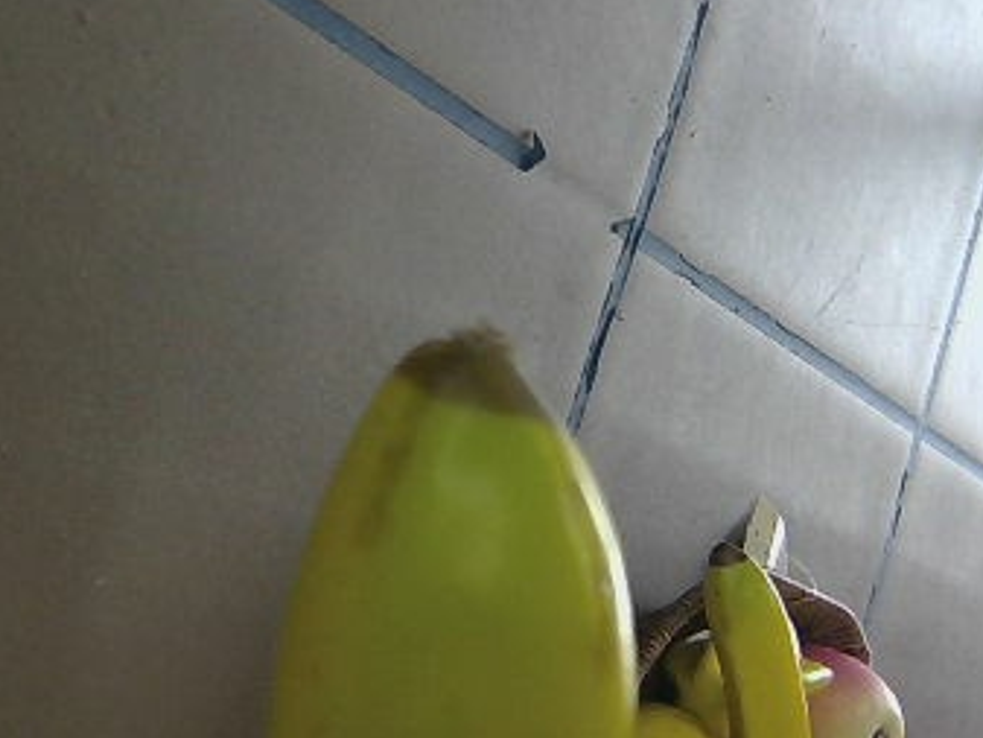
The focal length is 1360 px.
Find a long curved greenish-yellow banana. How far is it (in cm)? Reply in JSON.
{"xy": [756, 643], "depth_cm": 58.2}
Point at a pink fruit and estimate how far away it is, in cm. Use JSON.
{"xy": [856, 713], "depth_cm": 67.6}
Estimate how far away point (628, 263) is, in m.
0.62
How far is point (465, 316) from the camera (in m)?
0.54
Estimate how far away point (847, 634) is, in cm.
74.0
